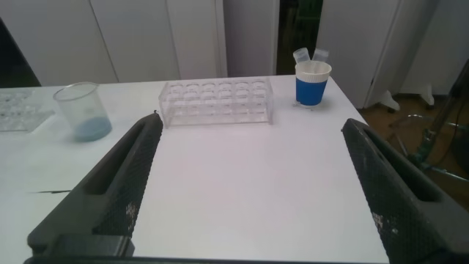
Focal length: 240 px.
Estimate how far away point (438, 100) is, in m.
1.764
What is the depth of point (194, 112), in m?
0.522
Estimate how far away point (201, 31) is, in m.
1.127
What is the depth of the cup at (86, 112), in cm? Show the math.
Physical size ≈ 12.3 cm
Opposite edges: (72, 84), (99, 138)
Size in pixels = sqrt((99 - 72)^2 + (138 - 84)^2) = 60 px
Depth = focal length * physical size / size in pixels = 240 * 12.3 / 60 = 49.2 cm
